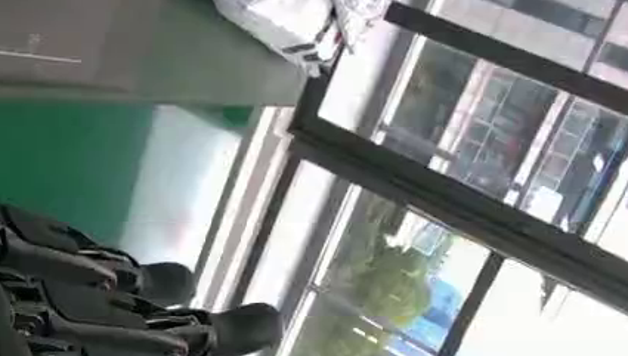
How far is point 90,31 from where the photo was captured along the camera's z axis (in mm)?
354

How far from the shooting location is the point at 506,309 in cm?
302.3

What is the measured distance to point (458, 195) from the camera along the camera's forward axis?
120.21 inches

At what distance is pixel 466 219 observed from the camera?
119.62 inches

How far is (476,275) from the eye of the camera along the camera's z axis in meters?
3.04

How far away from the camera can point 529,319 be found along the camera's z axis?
9.808ft

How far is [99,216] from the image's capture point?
21.80 inches
